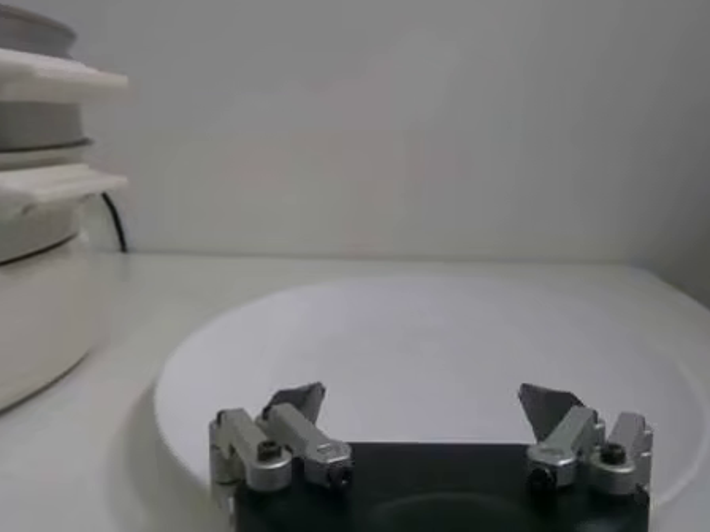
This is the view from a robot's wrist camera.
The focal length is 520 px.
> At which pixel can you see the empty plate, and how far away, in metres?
column 425, row 342, 0.394 m
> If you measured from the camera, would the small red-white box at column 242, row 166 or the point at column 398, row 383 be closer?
No small red-white box visible.
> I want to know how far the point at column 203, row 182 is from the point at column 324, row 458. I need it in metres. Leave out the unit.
0.530
